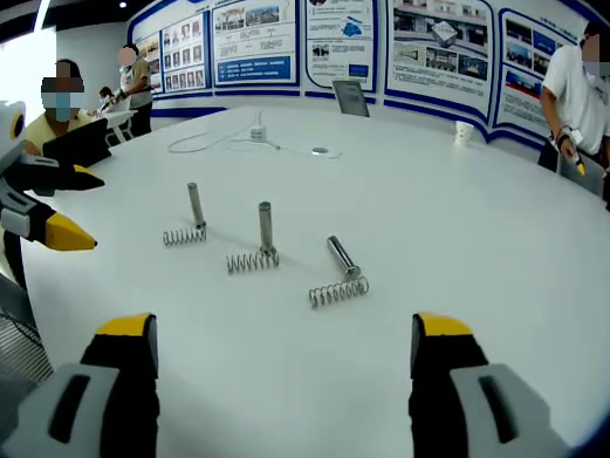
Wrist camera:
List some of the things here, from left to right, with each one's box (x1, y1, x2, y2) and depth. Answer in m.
1. metal spring: [163, 228, 206, 246]; 0.279 m
2. silver metal pin: [187, 183, 206, 230]; 0.269 m
3. metal spring: [227, 252, 280, 274]; 0.241 m
4. white power adapter: [251, 124, 268, 143]; 0.595 m
5. silver metal pin: [259, 201, 275, 255]; 0.239 m
6. metal spring: [309, 276, 369, 308]; 0.197 m
7. silver metal pin: [327, 235, 361, 281]; 0.213 m
8. gray tablet: [333, 81, 369, 117]; 1.346 m
9. white paper cup: [454, 121, 474, 145]; 0.667 m

